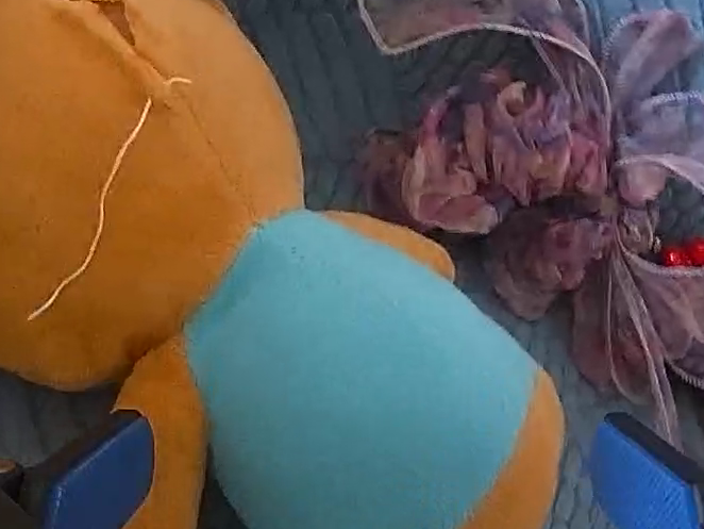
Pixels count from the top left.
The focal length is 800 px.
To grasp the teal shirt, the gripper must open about 8.3cm.
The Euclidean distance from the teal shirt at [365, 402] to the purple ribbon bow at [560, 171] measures 13.0cm.
